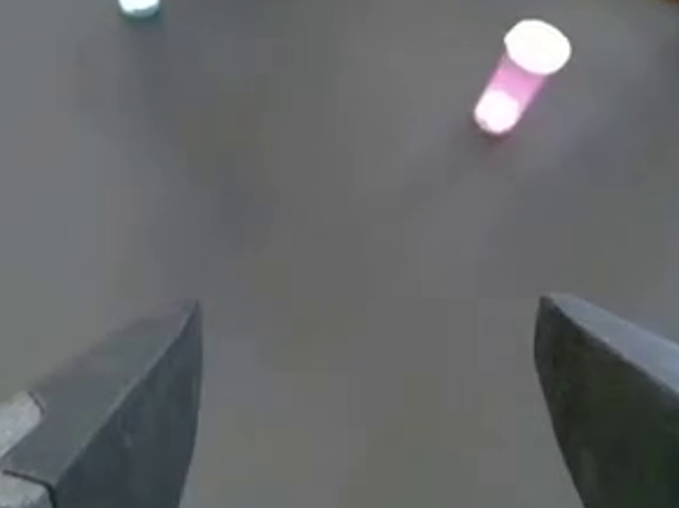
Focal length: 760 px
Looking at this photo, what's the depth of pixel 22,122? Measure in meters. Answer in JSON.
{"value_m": 0.357}
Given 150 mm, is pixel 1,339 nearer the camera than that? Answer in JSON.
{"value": false}
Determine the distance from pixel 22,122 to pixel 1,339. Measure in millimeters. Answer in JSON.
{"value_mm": 111}
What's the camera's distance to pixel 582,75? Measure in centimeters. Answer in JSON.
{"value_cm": 44.1}
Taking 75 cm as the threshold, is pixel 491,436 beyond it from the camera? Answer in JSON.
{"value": false}
